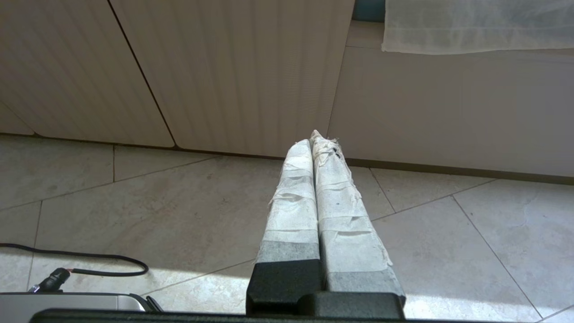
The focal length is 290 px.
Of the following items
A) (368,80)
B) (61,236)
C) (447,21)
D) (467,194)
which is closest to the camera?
(447,21)

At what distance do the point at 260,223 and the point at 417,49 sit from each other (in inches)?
21.64

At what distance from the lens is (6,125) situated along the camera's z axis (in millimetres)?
824

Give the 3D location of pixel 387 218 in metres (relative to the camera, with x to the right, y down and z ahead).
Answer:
(0.279, 0.158, 0.812)

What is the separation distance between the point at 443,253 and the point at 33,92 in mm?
1126

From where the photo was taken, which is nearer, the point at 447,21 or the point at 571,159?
the point at 447,21

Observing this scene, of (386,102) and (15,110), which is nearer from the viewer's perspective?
(386,102)

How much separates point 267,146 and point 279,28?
36.3 cm

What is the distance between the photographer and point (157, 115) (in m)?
0.733

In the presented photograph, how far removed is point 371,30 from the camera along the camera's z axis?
0.540m

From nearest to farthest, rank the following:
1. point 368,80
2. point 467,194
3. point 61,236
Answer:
point 368,80 < point 61,236 < point 467,194

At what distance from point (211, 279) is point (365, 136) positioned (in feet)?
1.725

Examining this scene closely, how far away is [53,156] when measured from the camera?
0.874m

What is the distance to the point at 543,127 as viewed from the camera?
67.5 cm

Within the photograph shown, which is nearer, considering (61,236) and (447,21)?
(447,21)

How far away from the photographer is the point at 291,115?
2.295 feet

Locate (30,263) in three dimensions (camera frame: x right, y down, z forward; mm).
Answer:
(-633, 245, 690)

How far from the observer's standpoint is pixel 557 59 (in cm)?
52.8

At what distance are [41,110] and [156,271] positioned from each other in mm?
533

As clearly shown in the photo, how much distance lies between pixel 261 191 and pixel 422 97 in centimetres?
48.2

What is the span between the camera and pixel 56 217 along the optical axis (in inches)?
29.93

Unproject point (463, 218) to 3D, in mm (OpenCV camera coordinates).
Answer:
(506, 160, 822)

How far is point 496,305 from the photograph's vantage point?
678 millimetres
